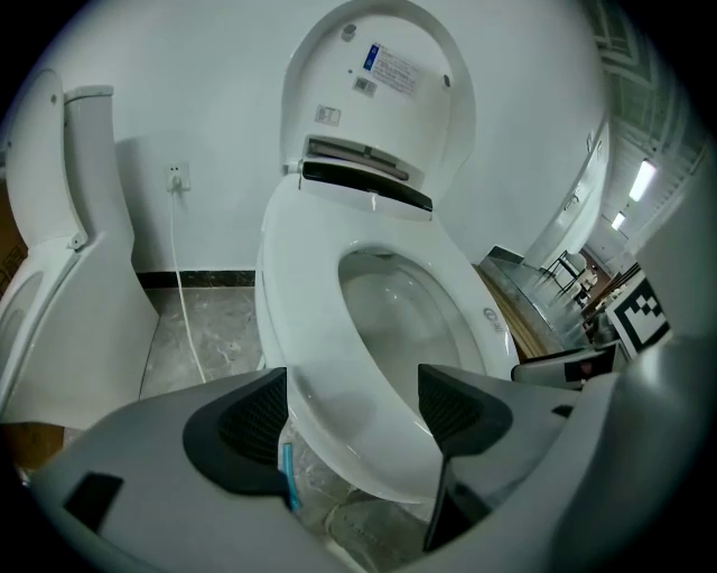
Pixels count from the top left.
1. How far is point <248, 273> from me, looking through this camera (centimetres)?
I'd estimate 60.8 centimetres.
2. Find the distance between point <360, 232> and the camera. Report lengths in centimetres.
Roughly 27.9 centimetres.
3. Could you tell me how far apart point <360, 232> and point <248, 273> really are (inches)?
About 21.6 inches.
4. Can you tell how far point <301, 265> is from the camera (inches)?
7.3 inches or so.
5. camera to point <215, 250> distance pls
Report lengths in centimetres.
I'd say 49.4 centimetres.
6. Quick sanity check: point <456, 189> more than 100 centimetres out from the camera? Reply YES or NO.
NO
